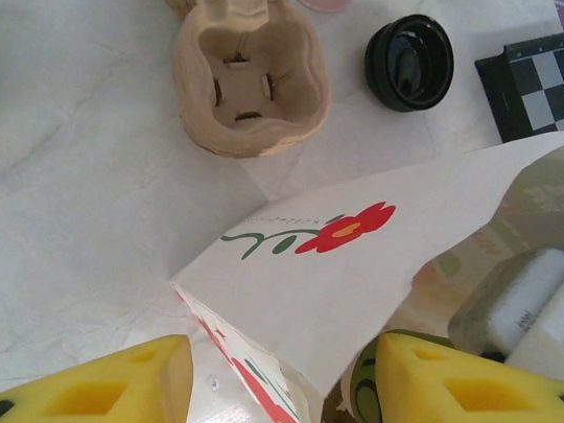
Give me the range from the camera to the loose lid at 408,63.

around 0.408 m

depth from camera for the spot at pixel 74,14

around 0.318 m

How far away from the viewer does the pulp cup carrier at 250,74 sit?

around 0.323 m

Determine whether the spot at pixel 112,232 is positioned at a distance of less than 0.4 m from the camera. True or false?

true

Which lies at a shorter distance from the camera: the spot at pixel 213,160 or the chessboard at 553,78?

the spot at pixel 213,160

